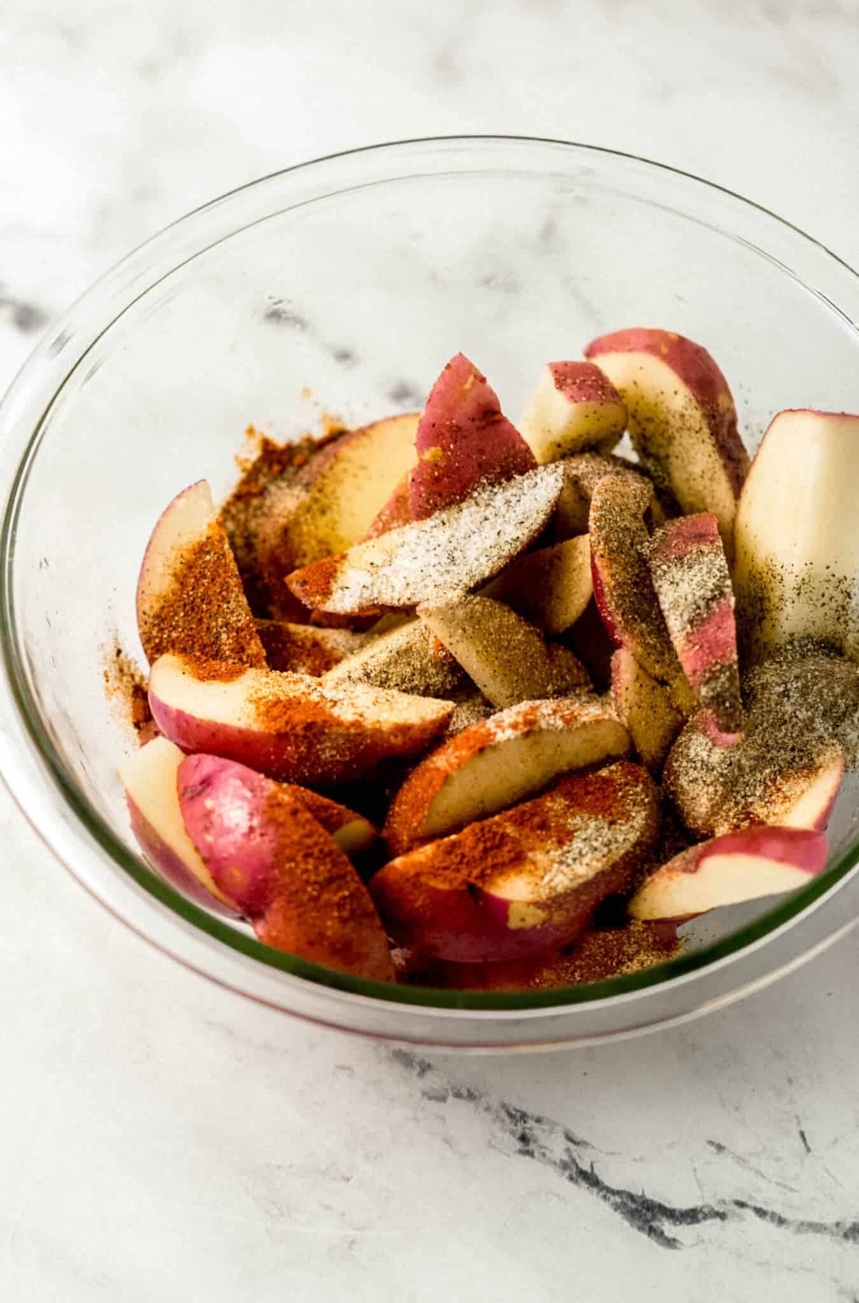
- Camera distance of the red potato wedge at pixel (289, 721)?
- Around 47.6 cm.
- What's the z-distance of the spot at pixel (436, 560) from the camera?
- Around 50.9 cm.
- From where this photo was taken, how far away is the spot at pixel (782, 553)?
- Around 50.0 cm.
